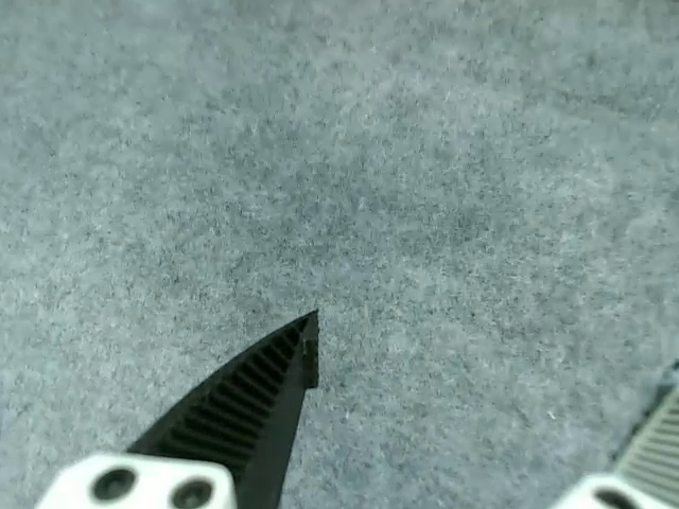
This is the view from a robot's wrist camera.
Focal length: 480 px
From the camera's viewpoint, the farther of the point at (9, 460) and the point at (323, 366) is the point at (9, 460).
In camera coordinates, the point at (564, 83) has a depth of 7 in.
Seen from the camera, the point at (41, 79) lies at a depth of 11 in.
